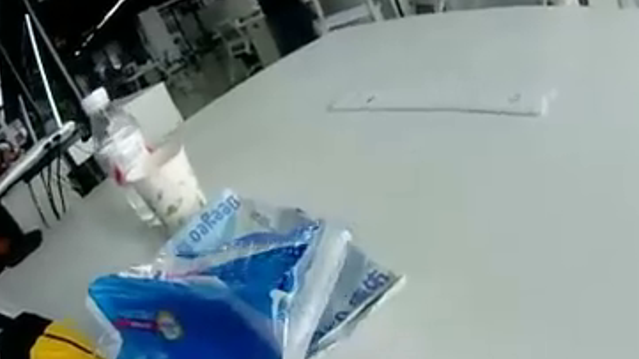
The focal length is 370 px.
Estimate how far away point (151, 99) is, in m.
2.027
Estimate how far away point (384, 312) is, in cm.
20.8
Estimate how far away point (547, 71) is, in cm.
35.0
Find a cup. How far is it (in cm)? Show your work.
Position in the image: (165, 181)
Edge pixels: (149, 205), (190, 168)
Span in pixels = √((190 − 149)² + (205 − 168)²) = 55 px
True span ≈ 5.5 cm
Depth = focal length × true span ÷ span in pixels = 370 × 5.5 ÷ 55 = 37.0 cm
